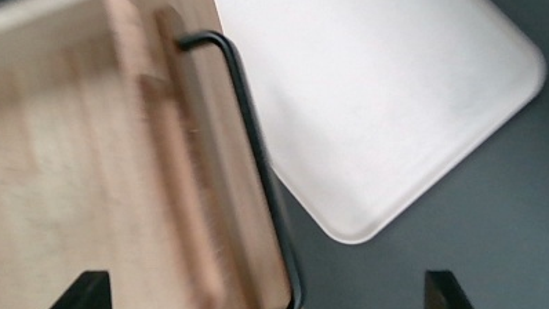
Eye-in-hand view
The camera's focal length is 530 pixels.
Q1. Robot, how far forward along the gripper's pointing direction is the handle seen at 266,175 from your fingertips?
A1. 10.8 cm

